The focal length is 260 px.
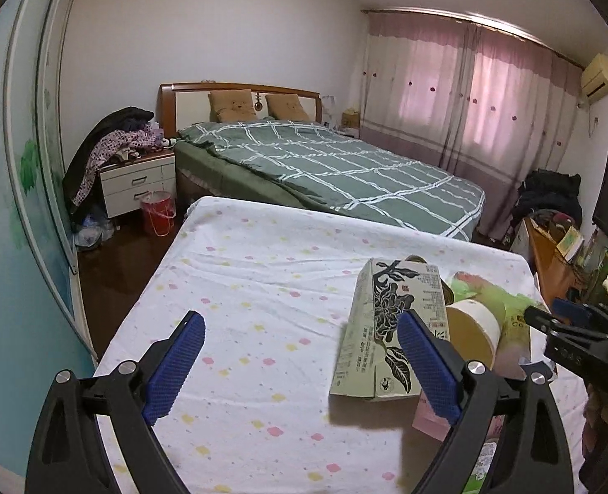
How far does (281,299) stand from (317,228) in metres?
0.133

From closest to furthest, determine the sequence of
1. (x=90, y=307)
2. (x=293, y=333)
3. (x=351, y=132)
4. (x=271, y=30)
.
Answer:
1. (x=293, y=333)
2. (x=90, y=307)
3. (x=271, y=30)
4. (x=351, y=132)

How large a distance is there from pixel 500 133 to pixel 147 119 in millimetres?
3372

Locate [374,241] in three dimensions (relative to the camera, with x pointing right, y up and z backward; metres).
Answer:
(0.099, 0.008, -0.351)

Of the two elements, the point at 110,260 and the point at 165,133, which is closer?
the point at 110,260

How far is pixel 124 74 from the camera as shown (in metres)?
1.257

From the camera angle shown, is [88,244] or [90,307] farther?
[88,244]

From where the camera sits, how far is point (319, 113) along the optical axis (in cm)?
283.8

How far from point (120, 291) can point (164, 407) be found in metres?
1.443

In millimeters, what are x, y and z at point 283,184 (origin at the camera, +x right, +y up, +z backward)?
(-90, 274, -1085)

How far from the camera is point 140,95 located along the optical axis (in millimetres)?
1453

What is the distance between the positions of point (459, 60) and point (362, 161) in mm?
2108

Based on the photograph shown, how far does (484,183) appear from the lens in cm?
225.4

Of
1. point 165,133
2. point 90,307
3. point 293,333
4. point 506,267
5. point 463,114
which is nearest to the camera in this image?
point 293,333

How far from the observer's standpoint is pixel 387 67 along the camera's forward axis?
8.515ft

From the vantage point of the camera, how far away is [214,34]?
1.576 meters

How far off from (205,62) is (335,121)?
6.571ft

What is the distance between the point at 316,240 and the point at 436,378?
10.77 inches

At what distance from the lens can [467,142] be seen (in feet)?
7.608

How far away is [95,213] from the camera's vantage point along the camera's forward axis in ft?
4.408

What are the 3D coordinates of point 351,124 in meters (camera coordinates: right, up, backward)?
(0.660, 1.696, -3.219)

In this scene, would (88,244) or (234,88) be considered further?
(234,88)

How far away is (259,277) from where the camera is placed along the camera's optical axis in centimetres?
27.5
